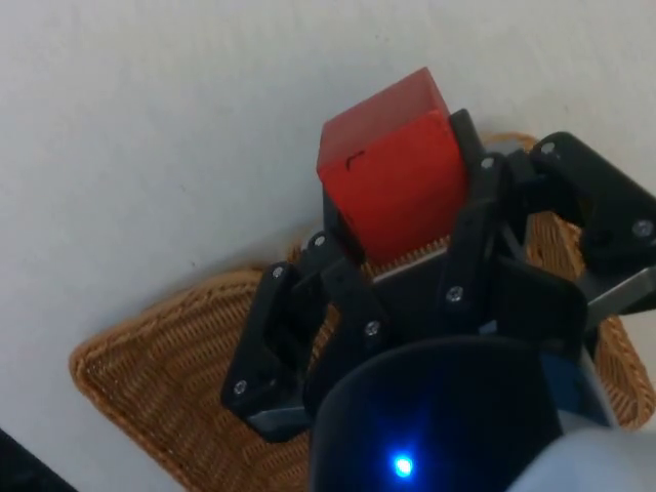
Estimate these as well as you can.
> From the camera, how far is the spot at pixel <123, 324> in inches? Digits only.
18.3
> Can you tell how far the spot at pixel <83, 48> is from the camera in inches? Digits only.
16.3
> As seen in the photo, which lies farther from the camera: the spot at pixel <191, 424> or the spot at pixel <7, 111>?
spot at pixel <191, 424>
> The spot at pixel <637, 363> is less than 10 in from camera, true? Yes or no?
no
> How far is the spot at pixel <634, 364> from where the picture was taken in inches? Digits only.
18.6
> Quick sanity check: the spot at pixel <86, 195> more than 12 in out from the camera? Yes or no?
yes
